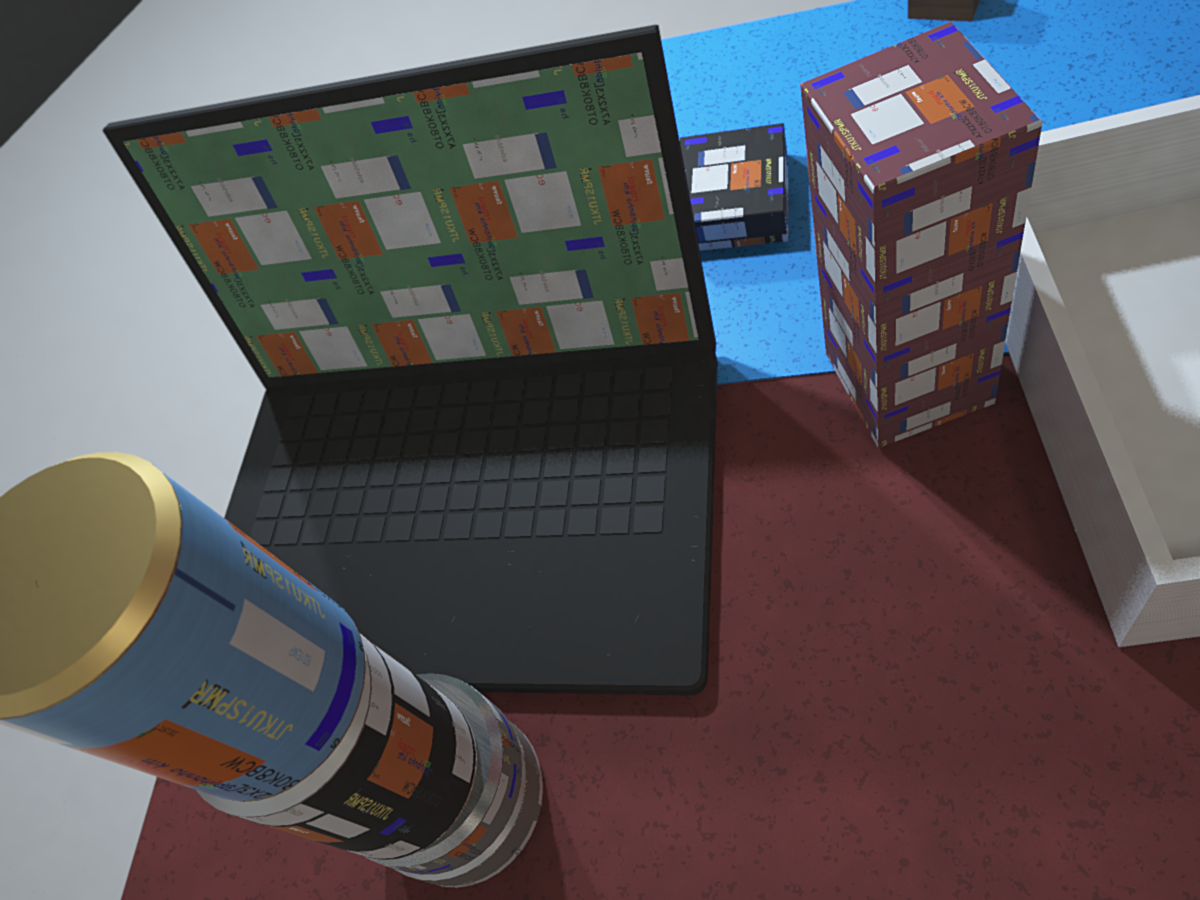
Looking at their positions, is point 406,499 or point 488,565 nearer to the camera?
point 488,565

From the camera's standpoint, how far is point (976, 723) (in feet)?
1.419

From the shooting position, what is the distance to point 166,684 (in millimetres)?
238

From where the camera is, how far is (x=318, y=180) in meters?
0.519

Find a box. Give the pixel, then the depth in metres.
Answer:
[918,225], 0.378 metres

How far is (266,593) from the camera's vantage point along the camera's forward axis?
0.270 metres

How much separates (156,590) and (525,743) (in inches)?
10.62

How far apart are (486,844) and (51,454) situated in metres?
1.707

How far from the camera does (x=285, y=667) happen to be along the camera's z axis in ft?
0.904

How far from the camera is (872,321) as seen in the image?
1.400 feet

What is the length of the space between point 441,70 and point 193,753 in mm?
342

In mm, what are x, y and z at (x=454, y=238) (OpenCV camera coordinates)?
(-83, -121, 534)

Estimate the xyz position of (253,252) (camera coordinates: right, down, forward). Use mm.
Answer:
(-210, -119, 563)

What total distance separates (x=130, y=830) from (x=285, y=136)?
1.214 metres

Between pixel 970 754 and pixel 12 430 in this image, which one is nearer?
pixel 970 754

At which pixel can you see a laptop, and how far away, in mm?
[469, 354], 596 mm

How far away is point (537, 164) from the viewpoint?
0.492 metres

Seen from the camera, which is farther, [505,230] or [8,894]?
[8,894]

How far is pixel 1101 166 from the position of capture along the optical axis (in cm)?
51.4
